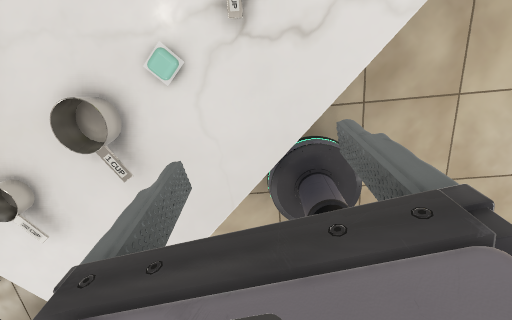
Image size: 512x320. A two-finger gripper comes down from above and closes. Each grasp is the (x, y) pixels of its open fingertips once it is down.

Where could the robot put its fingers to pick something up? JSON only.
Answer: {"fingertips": [[88, 156], [94, 134]]}

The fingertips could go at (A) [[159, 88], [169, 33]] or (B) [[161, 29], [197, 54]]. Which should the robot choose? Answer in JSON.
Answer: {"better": "A", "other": "misses"}

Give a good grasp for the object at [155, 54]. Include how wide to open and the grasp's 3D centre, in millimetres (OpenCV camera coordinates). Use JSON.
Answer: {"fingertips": [[146, 50], [182, 79]], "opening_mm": 65, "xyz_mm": [-135, -141, 386]}

